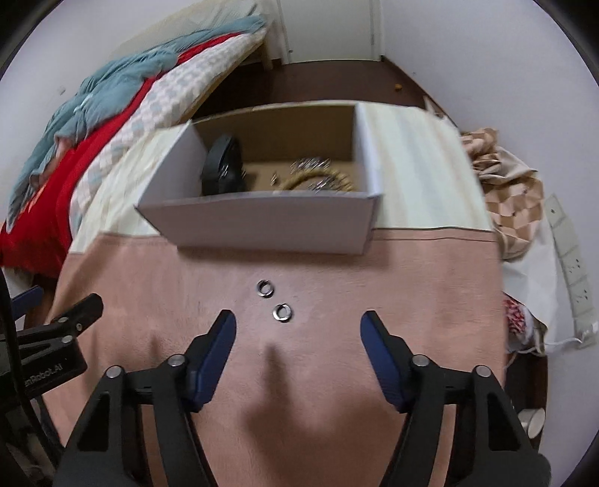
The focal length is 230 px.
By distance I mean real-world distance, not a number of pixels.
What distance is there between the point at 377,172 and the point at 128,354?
0.257m

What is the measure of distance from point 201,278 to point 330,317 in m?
0.114

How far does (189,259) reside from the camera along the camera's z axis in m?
0.200

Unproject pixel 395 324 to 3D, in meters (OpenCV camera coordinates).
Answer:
(0.070, 0.050, 0.151)

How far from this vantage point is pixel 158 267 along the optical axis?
201mm

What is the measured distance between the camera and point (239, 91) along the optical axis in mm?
1380

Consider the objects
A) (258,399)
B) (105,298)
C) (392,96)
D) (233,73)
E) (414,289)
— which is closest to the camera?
(258,399)

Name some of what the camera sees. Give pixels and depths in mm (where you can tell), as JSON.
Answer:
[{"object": "pink cloth", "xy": [411, 285], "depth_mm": 162}, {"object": "gold bangle", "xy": [319, 182]}, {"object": "white cardboard box", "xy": [261, 221], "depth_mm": 152}, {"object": "white power strip", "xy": [568, 247]}]

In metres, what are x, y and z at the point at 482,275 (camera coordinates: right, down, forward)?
(0.162, 0.018, 0.154)

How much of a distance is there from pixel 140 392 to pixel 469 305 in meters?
0.214

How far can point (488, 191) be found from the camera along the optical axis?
0.480m

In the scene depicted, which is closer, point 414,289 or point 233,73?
point 414,289

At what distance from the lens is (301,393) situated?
0.138m

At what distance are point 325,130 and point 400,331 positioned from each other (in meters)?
0.190

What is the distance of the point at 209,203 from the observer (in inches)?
5.39

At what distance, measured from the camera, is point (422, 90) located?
1.034 m

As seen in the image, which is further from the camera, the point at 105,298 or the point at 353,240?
the point at 105,298

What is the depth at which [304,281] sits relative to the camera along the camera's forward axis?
176 millimetres
